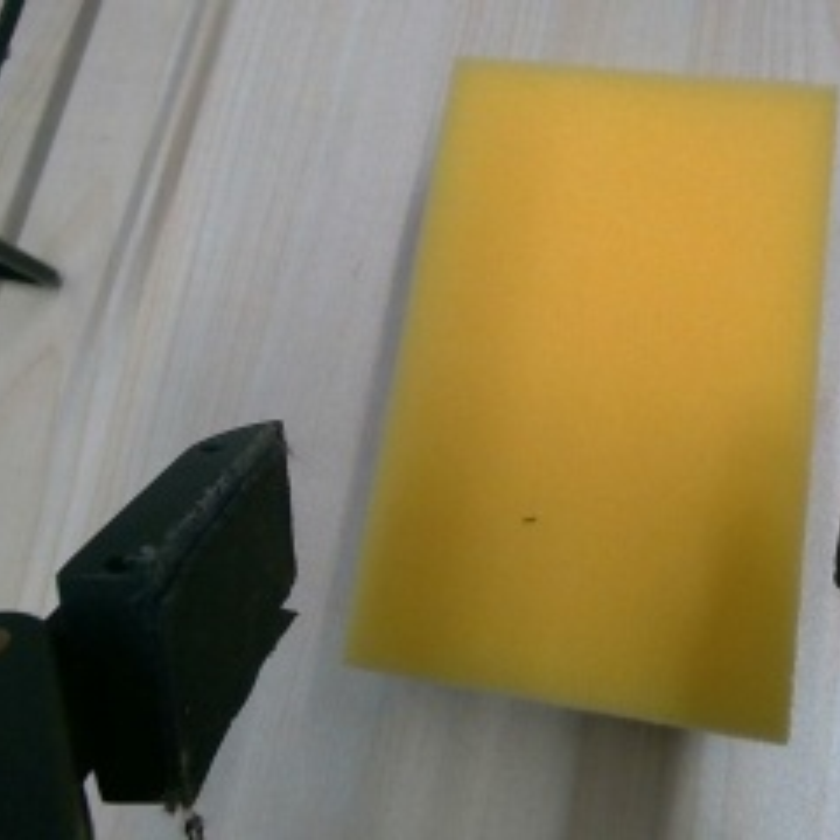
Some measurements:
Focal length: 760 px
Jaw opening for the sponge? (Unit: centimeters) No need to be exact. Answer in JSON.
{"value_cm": 7}

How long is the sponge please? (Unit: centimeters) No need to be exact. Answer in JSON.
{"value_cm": 11}

